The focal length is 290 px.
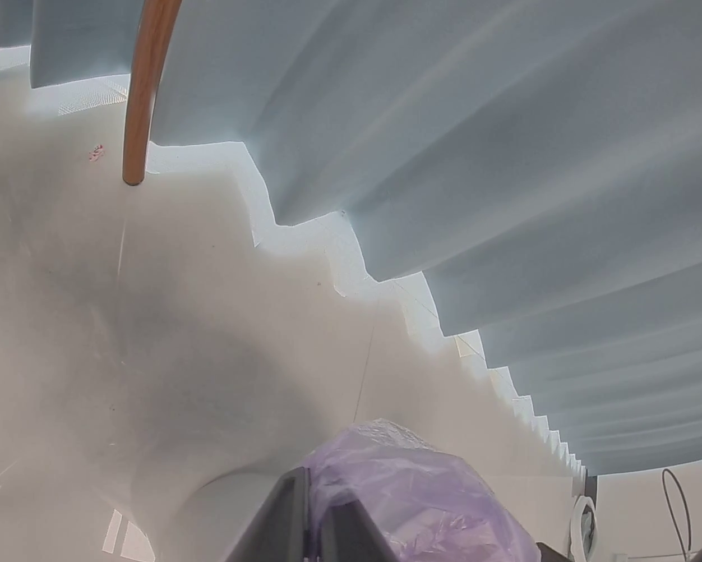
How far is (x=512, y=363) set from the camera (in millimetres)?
626

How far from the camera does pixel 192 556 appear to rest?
184mm

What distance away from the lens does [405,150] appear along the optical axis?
0.362 m

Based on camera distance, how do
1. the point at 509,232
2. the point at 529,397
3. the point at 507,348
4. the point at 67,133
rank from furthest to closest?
the point at 529,397 → the point at 507,348 → the point at 509,232 → the point at 67,133

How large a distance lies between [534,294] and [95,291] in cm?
59.8

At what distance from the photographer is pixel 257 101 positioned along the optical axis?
349 millimetres

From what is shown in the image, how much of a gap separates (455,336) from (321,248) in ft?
1.294

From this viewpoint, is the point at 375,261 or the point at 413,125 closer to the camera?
the point at 413,125

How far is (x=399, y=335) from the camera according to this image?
1.736ft

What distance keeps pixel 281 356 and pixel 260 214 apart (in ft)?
0.693

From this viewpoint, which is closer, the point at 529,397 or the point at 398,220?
the point at 398,220

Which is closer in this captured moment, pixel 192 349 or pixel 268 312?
pixel 192 349

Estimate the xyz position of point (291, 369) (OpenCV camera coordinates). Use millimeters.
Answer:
(-75, 114, 355)

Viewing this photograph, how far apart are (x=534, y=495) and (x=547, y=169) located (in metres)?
1.035

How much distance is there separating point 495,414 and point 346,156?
734mm

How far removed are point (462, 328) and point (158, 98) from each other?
0.583 m

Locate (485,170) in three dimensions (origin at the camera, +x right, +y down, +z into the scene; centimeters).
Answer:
(16.1, -13.2, 33.1)

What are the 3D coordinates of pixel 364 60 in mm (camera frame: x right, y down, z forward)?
(20, -219, 258)

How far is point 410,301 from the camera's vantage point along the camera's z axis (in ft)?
1.934

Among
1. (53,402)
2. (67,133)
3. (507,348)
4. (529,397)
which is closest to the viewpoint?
(53,402)

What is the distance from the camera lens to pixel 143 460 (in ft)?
0.659

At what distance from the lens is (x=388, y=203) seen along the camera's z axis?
16.93 inches

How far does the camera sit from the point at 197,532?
200 mm
